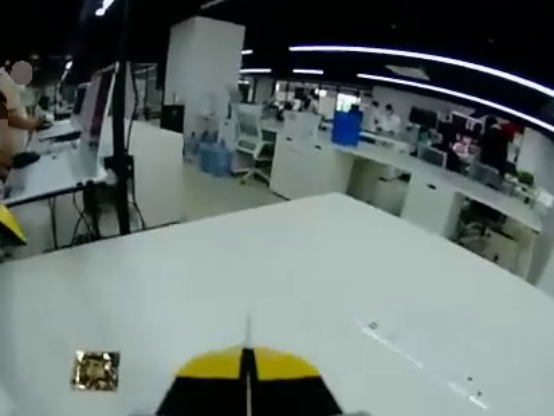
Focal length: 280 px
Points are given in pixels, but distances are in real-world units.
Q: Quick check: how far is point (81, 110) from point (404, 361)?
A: About 65.0 inches
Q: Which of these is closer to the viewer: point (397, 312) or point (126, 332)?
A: Point (126, 332)
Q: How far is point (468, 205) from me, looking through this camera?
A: About 99.9 inches
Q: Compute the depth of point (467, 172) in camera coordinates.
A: About 107.9 inches
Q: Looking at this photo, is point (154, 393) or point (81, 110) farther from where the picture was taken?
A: Point (81, 110)
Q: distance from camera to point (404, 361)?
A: About 13.5 inches
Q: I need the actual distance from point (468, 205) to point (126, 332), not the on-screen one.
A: About 125.6 inches
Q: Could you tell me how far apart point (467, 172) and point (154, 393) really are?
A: About 137.9 inches
